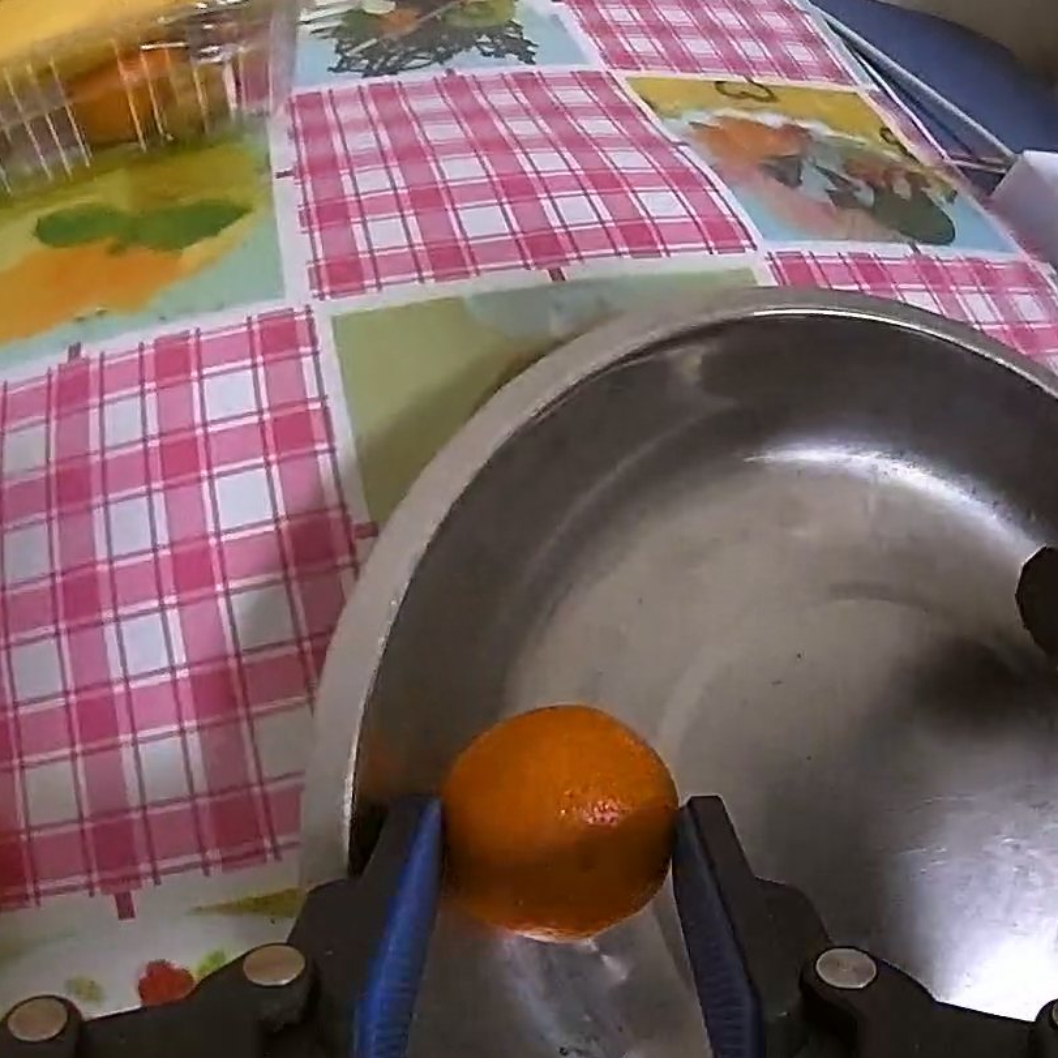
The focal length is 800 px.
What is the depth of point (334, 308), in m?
0.180
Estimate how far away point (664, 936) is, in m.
0.143
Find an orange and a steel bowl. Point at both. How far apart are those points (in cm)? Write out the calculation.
Orange: pixel (560, 806), depth ≈ 11.2 cm
Steel bowl: pixel (755, 525), depth ≈ 17.8 cm
Gap across the image ≈ 6.5 cm
Depth gap = 17.8 - 11.2 = 6.6 cm
Straight-line distance = √(gap across the image² + depth gap²) = √(6.5² + 6.6²) = 9.3 cm
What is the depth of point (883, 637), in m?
0.174
